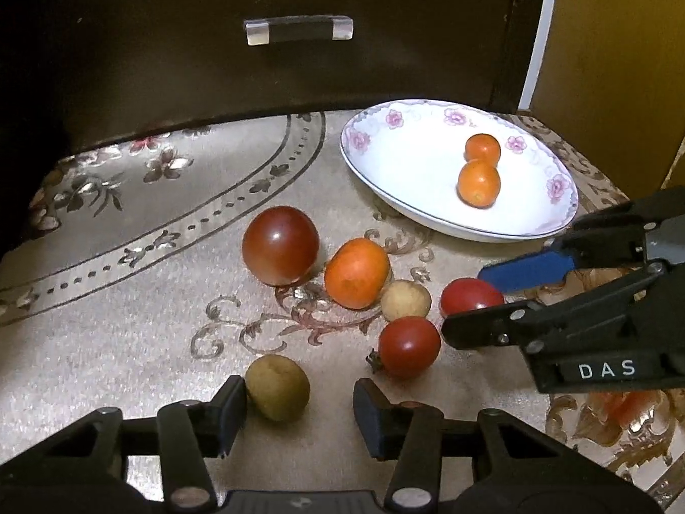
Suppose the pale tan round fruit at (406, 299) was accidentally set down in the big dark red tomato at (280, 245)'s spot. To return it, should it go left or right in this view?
right

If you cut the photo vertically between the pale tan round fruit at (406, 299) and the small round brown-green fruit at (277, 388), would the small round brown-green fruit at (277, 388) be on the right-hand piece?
no

